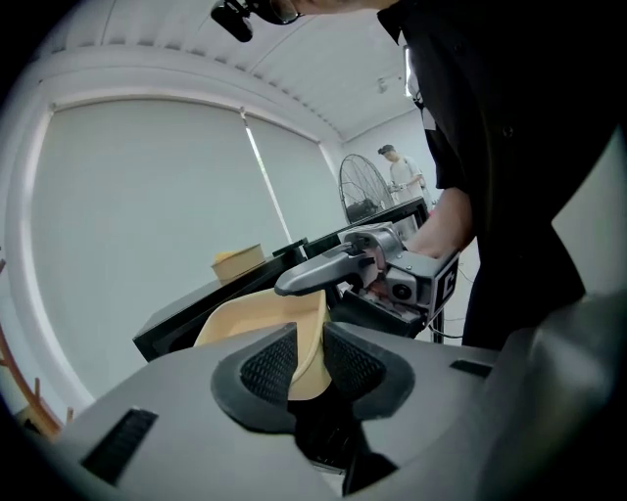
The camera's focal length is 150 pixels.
[request] How far does the spot at pixel (309, 197) lie from the point of view of this shot?
1. 1.188 m
2. 2.564 m
3. 1.745 m
4. 0.809 m
[reply] 3.
[request] is the spot at pixel (421, 264) closer than 0.2 m to the camera
1. Yes
2. No
[reply] 1.
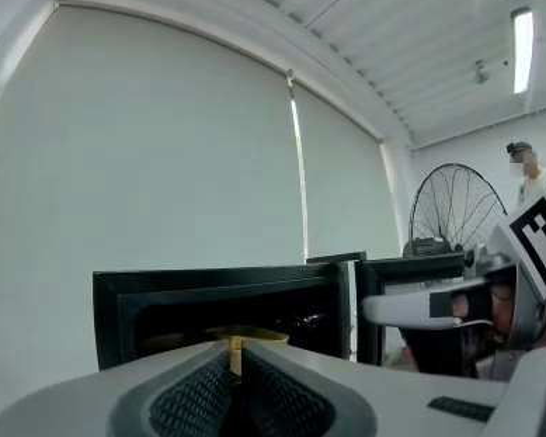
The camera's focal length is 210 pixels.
[request] How far does the spot at pixel (70, 256) lie from the point of view of this shot?
1. 1.126 m
2. 0.527 m
[reply] 2.
[request] is the spot at pixel (87, 181) closer than 1.1 m to the camera
1. No
2. Yes
[reply] 2.
